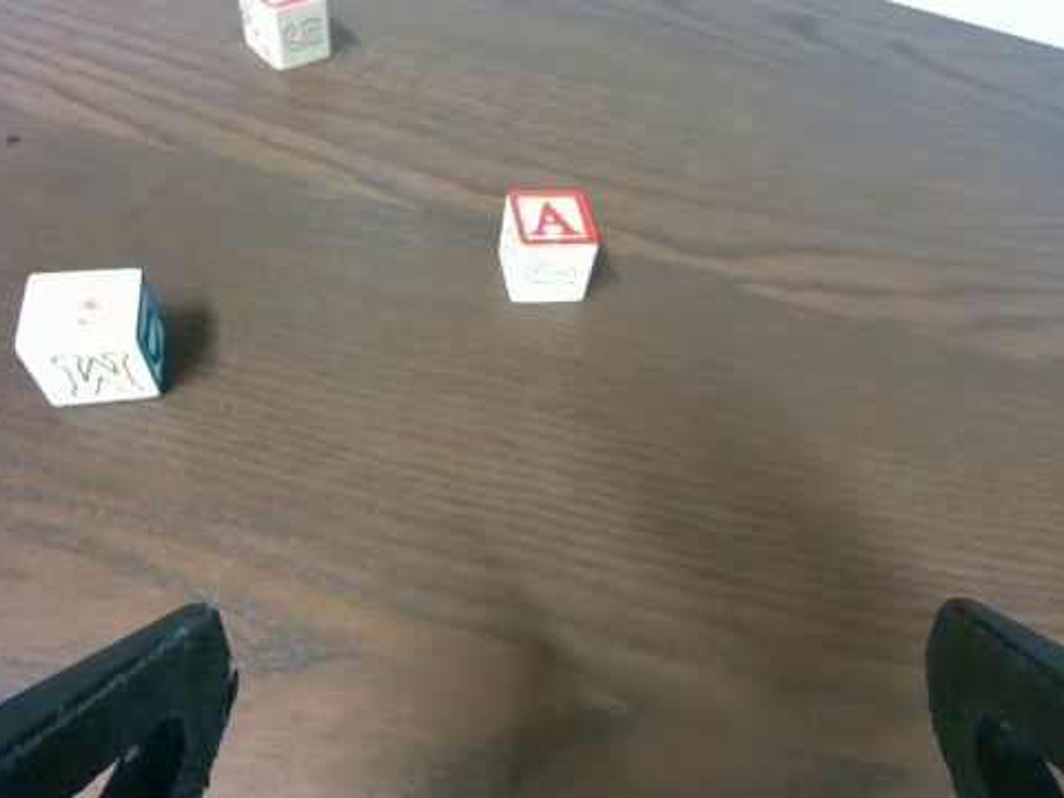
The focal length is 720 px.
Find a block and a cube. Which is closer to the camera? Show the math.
Block: at (89, 344), depth ≈ 20.3 cm
Cube: at (275, 43), depth ≈ 32.9 cm
Depths: 20.3 < 32.9
Closer: block
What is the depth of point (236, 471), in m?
0.217
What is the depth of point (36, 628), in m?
0.182
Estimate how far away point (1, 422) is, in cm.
21.2
